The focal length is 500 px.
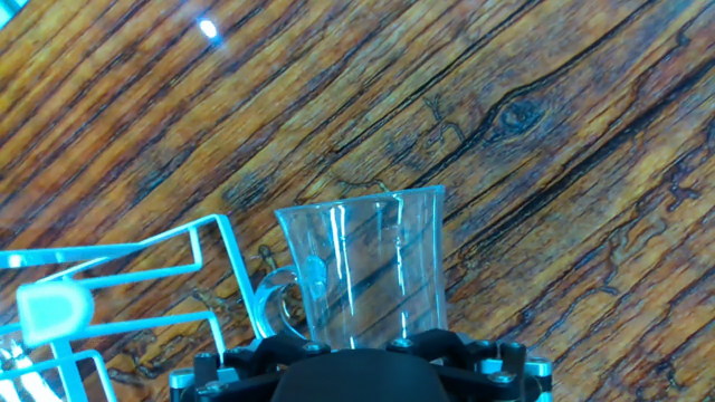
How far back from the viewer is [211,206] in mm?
326

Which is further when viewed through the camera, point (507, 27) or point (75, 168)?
point (75, 168)

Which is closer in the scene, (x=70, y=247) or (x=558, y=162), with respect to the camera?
(x=558, y=162)

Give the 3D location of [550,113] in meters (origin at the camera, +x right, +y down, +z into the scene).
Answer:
(0.112, -0.057, 0.302)

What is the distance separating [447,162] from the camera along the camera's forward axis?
0.309 metres

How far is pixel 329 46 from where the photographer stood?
0.321 metres

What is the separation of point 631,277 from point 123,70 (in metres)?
0.344

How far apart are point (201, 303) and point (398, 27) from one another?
8.43 inches

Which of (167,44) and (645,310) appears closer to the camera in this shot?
(645,310)

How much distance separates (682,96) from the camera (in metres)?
0.294

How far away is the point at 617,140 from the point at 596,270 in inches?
3.05

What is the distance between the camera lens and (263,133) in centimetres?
32.3

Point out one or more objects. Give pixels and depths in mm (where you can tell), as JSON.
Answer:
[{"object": "cup", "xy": [363, 268]}, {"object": "wooden table", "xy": [536, 133], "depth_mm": 303}]

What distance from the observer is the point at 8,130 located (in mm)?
344

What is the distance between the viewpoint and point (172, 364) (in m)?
0.323

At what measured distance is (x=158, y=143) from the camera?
33.2 centimetres

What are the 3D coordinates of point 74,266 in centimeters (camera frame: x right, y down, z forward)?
(-19.0, 3.8, 33.5)

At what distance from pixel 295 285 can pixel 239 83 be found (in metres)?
0.135
